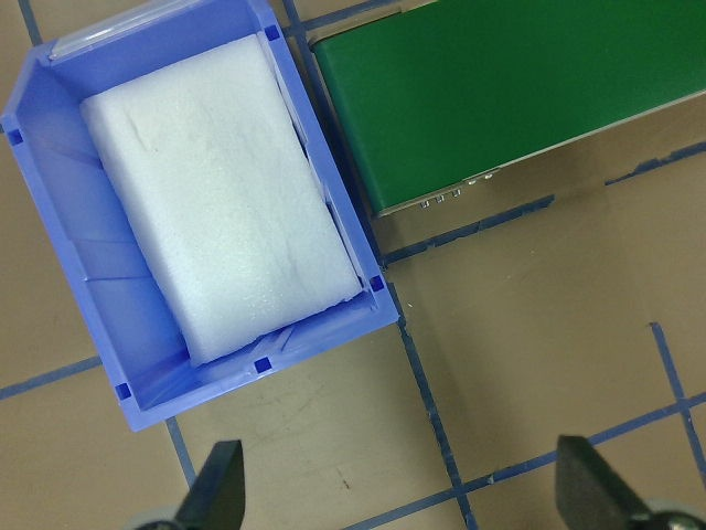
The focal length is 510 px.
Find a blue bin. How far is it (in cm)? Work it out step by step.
Location: (134, 328)
Edge pixels: (57, 251), (323, 139)
Apparent size = sqrt((323 - 57)^2 + (251 - 139)^2) = 289 px
True size ≈ 20.1 cm
Distance from the camera = focal length * true size / apparent size = 510 * 20.1 / 289 = 35.5 cm
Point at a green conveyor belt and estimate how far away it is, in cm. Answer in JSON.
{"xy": [449, 88], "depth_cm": 42.3}
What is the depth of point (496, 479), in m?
0.500
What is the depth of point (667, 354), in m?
0.508
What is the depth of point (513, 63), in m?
0.427
